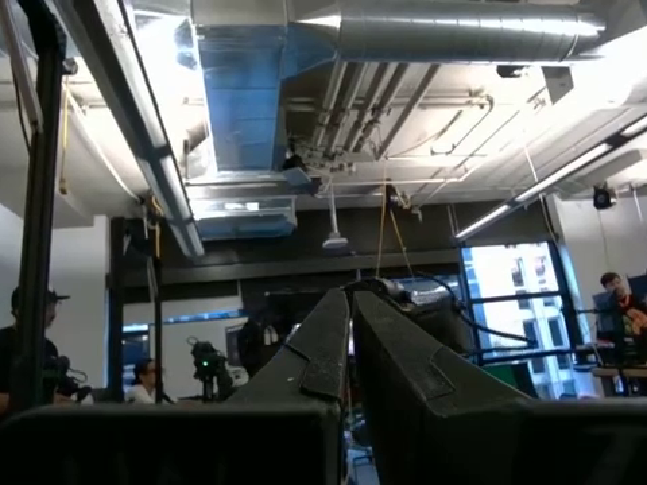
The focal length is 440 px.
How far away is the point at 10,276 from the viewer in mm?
3482

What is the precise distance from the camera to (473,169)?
14.122 feet

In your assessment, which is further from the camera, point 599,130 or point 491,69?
point 599,130

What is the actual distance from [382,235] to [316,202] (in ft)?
2.72

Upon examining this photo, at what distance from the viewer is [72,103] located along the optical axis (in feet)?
9.36

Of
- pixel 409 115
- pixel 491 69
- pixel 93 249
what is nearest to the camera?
pixel 491 69

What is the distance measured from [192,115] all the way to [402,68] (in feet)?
4.75

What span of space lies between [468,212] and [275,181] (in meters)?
2.43

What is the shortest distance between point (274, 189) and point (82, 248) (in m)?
1.89

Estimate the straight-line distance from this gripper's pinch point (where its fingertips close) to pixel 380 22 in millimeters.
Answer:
2085

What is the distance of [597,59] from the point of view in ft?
7.82

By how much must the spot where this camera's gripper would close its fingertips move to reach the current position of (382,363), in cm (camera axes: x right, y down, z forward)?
(0.2, 0.4, -3.1)

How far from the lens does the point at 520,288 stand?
193.55 inches

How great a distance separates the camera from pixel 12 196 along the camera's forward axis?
11.173ft

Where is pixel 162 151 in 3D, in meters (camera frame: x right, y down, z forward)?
(-0.927, -0.523, 2.517)

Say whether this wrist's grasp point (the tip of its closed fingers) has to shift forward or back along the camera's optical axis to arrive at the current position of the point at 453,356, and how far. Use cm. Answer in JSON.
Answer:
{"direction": "back", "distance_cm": 3.6}

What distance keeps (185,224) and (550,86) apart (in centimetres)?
282.2

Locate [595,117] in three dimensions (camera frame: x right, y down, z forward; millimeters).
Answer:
(2168, -997, 3533)

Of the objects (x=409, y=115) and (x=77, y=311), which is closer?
(x=409, y=115)

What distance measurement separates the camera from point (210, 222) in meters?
4.49

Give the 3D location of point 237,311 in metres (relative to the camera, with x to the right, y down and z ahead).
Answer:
(-0.910, 0.733, 4.681)

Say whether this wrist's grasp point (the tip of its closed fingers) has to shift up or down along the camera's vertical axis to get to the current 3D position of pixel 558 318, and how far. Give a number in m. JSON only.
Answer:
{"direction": "down", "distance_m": 0.812}

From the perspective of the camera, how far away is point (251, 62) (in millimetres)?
2143

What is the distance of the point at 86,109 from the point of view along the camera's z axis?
2937 mm

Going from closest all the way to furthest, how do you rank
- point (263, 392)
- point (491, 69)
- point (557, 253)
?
point (263, 392) < point (491, 69) < point (557, 253)

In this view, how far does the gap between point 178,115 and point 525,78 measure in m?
2.40
